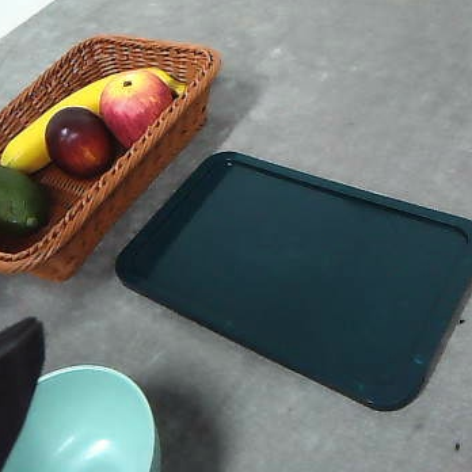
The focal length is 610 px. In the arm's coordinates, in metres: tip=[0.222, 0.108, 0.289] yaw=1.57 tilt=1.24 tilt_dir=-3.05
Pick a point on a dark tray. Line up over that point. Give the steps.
Dark tray: pixel (304, 273)
Where the gripper would land: below the picture
Offset right in the picture: about -0.037 m
Offset up in the picture: about 0.240 m
Picture right, in the arm's axes = (cos(yaw), sin(yaw)) = (cos(1.57), sin(1.57)) = (0.001, 1.000)
Picture up, in the arm's axes = (-sin(yaw), cos(yaw)) = (-1.000, 0.001)
Move = offset right * picture right + offset up * picture up = -0.037 * (0.001, 1.000) + 0.240 * (-1.000, 0.001) = (-0.240, -0.037) m
Goal = tip + move = (0.222, 0.108) + (-0.240, -0.037) = (-0.018, 0.071) m
Distance to move = sqrt((-0.240)^2 + (-0.037)^2) = 0.243 m
Lined up already (within 0.02 m)? 0.243 >= 0.02, so no
